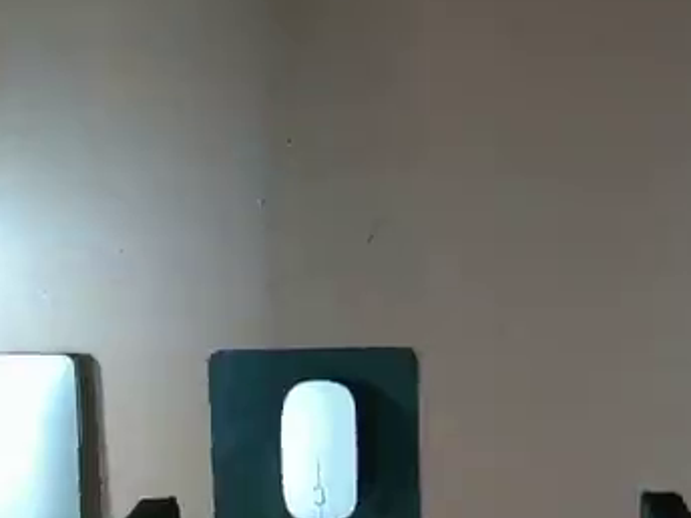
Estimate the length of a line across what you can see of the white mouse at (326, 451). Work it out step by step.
True size: about 5.6 cm
Opposite edges: (282, 451), (356, 451)
Size in pixels = 356 - 282 = 74 px
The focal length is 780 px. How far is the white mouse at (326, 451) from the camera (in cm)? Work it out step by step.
Depth = focal length * true size / size in pixels = 780 * 5.6 / 74 = 59.0 cm
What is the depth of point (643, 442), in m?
0.61
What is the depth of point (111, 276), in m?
0.60
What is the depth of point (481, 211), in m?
0.60
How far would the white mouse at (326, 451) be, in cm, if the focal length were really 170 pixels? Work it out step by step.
Depth = focal length * true size / size in pixels = 170 * 5.6 / 74 = 12.9 cm
